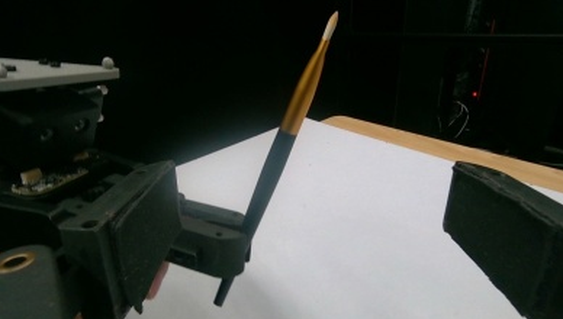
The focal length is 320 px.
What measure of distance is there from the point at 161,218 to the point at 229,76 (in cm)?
121.6

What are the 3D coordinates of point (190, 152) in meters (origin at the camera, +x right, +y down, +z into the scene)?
(-0.351, -0.025, 1.221)

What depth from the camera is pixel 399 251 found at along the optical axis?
0.30 m

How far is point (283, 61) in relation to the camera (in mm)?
1403

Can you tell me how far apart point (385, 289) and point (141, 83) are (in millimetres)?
999

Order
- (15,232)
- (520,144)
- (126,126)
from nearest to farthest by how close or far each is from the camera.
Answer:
(15,232) → (126,126) → (520,144)

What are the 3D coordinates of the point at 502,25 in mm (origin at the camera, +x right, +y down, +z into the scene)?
(1195, -725, 1693)

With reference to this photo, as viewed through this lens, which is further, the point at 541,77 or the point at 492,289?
the point at 541,77

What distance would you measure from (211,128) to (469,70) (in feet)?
5.01

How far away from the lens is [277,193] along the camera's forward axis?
1.348ft

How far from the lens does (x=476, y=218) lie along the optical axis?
8.1 centimetres

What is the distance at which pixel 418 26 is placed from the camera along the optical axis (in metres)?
1.38

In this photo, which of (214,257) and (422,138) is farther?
(422,138)

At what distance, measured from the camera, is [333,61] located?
149.3cm

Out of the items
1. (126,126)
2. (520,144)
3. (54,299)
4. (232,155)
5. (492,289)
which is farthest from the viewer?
(520,144)

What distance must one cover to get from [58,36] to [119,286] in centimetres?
101.7

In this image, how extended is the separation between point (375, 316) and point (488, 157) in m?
0.36

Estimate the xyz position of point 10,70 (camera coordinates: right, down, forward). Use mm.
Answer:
(-114, -38, 133)

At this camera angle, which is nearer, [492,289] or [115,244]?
[115,244]

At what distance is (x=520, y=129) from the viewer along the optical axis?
1.53 metres

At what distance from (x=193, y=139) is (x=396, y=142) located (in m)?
0.85

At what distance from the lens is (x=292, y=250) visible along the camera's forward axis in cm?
31.2

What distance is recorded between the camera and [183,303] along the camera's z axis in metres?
0.27
